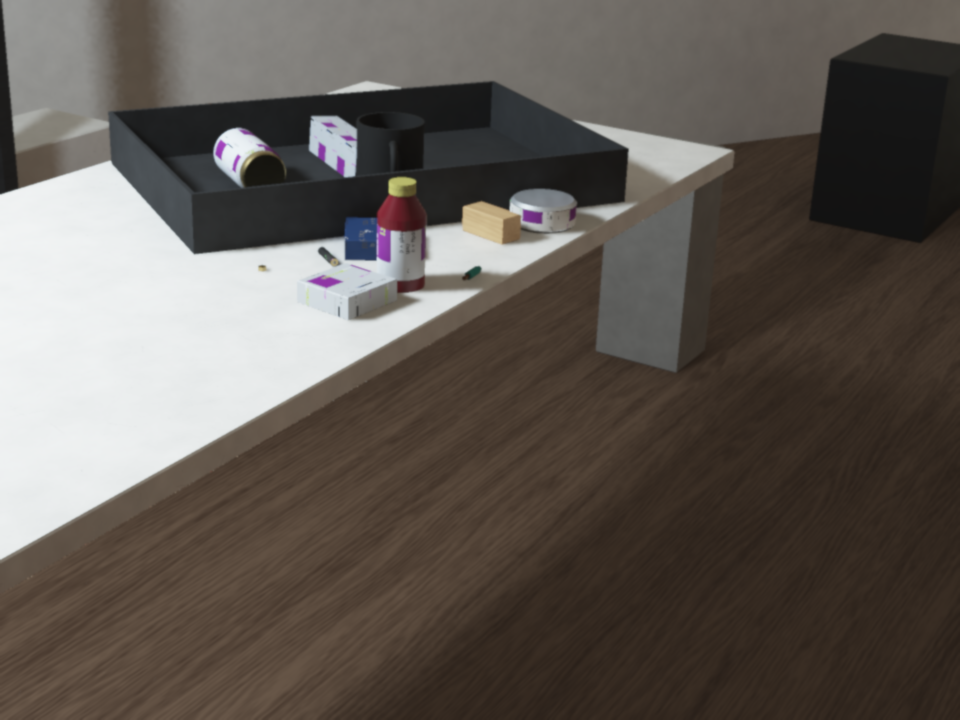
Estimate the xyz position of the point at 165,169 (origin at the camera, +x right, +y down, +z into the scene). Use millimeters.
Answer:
(-387, -234, 1853)

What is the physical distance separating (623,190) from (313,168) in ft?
1.44

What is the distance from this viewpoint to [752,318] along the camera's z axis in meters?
4.16

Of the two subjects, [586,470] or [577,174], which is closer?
[577,174]

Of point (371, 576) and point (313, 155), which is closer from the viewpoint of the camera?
point (313, 155)

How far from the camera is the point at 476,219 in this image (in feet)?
6.18

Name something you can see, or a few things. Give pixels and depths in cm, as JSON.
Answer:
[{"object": "block", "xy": [491, 223], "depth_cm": 186.7}]

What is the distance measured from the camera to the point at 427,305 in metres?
1.67

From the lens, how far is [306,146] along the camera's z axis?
2.22 meters

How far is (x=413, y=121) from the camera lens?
2.01 m

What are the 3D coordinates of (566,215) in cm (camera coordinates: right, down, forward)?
(11.0, -18.3, 190.9)

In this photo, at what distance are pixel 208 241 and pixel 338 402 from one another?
1793mm

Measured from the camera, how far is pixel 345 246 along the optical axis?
5.863 ft

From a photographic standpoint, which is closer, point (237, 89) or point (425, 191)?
point (425, 191)

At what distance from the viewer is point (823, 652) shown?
2701 millimetres

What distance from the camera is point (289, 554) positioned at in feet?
9.64

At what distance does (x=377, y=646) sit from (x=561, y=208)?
3.519 feet

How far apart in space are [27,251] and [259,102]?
1.679ft
